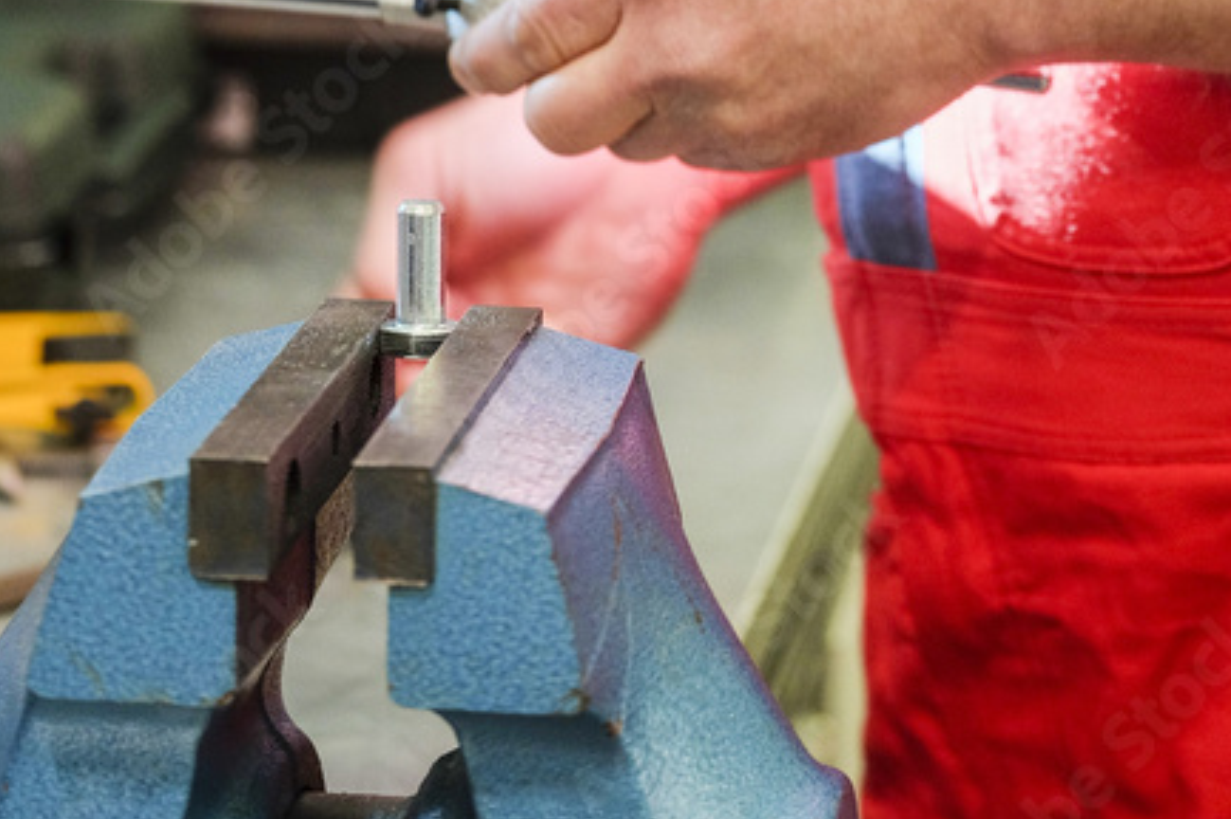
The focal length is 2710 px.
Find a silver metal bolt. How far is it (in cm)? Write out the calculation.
Location: (419, 285)
Opposite edges: (413, 356), (422, 203)
Apparent span = √((422 − 413)² + (356 − 203)²) = 153 px
Real span ≈ 3.2 cm
Depth = focal length × real span ÷ apparent span = 2710 × 3.2 ÷ 153 = 56.7 cm
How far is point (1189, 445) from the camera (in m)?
0.675
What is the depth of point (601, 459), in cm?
52.4
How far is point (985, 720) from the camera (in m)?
0.733
